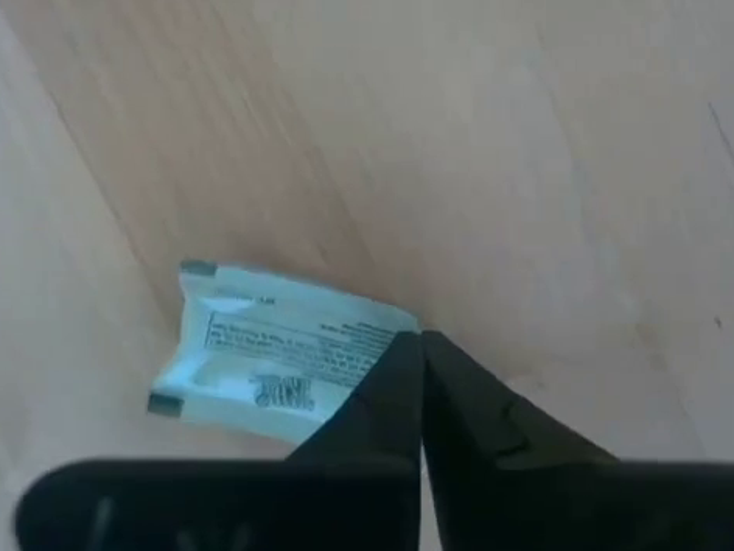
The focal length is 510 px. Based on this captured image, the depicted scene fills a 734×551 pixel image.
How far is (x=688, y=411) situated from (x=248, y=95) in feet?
0.374

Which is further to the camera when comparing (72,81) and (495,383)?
(72,81)

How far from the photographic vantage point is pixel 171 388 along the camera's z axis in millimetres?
111

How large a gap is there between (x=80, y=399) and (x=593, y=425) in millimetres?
114

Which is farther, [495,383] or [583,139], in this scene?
[583,139]

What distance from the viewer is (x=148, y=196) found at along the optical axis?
109 mm

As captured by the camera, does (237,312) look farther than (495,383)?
Yes

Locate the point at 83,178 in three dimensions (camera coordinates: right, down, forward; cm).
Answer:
(-6.2, -2.1, 10.9)

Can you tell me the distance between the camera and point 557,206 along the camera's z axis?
4.05 inches

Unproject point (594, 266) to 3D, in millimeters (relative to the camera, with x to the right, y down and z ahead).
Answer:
(47, -2, 103)

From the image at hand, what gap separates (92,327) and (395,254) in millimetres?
69

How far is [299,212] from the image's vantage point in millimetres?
107

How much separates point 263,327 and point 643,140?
0.286 feet

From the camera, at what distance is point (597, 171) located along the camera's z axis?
0.102 meters

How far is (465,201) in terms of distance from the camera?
0.104m

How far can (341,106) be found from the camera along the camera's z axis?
0.104m

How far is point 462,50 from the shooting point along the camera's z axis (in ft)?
0.333

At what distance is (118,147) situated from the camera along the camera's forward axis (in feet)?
0.355

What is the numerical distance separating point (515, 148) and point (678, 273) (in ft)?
0.139

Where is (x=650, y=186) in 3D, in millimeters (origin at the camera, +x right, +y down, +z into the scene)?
(58, -18, 101)

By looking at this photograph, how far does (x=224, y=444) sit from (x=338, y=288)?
0.044m
